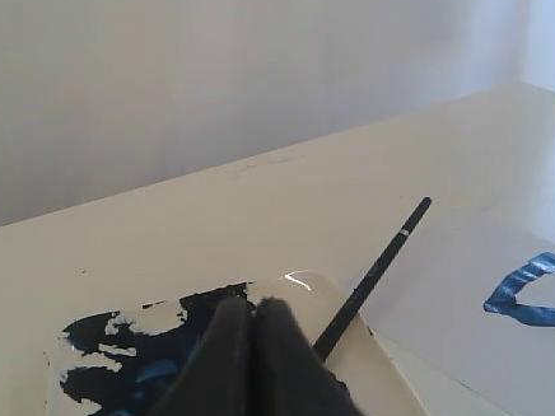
### What's the depth to the surface at (287, 160) in centimetres?
It's 80.1 centimetres away.

### Depth to the surface at (532, 307), please. In centimetres, please.
Its depth is about 51.6 centimetres.

### Locate the plate and estimate the distance from the camera (centimetres).
(400, 411), 42.4 centimetres

